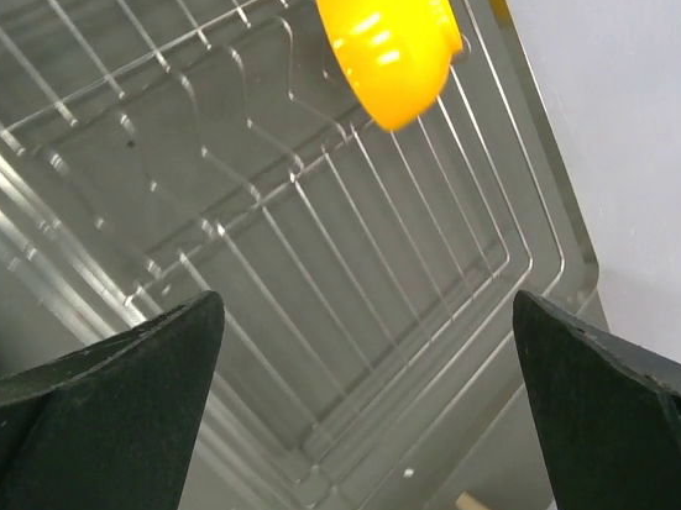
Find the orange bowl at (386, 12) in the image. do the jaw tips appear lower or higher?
Lower.
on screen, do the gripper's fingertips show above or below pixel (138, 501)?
Above.
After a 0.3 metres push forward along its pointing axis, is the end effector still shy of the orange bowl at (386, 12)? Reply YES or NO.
NO.
